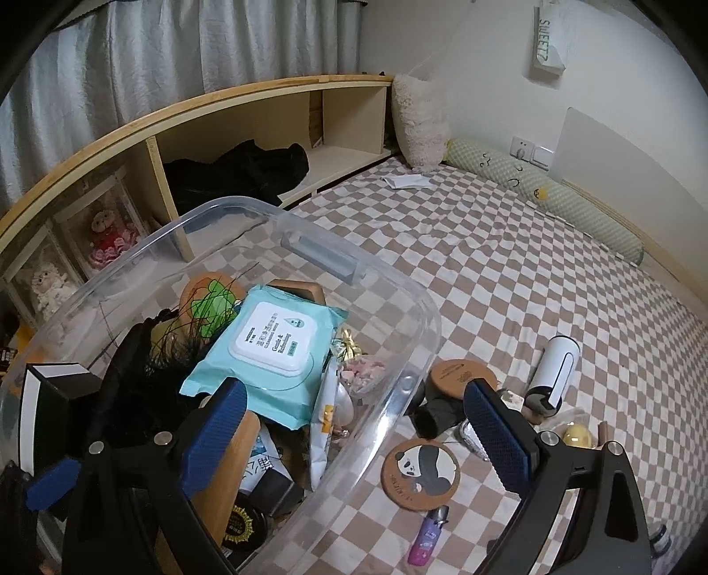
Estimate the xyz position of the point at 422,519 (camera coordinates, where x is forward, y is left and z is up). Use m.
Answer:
(0.241, -0.078, -0.254)

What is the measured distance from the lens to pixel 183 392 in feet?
0.527

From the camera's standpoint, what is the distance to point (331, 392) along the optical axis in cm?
16.0

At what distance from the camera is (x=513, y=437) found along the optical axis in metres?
0.068

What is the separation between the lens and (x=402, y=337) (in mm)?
209

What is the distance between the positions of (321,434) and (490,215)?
0.760m

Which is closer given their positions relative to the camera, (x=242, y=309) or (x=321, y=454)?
(x=321, y=454)

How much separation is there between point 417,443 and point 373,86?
2.861 feet

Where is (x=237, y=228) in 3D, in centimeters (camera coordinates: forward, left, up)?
(27.9, 13.4, 8.6)

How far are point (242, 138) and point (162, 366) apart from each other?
723 millimetres

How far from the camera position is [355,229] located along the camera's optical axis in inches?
22.53

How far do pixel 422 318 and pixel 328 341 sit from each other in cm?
8.5

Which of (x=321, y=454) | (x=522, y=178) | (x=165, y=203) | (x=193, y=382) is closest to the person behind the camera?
(x=321, y=454)

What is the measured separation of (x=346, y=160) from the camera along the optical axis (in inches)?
31.18

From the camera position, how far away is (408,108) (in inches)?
26.39

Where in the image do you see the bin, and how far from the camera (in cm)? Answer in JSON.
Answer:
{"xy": [412, 381], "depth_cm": 16.9}

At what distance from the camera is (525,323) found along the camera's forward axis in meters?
0.447

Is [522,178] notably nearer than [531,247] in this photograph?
No
